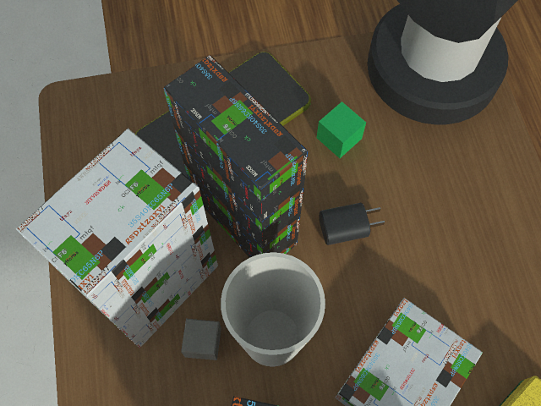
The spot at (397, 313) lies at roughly 0.499 m from the camera.
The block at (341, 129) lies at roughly 0.563 m from the camera.
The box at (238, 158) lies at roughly 0.391 m from the camera.
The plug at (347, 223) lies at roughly 0.537 m from the camera.
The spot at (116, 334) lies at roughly 0.522 m from the camera.
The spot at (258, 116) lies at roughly 0.402 m from the camera.
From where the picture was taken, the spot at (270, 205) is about 0.420 m away.
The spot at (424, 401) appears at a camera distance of 0.473 m.
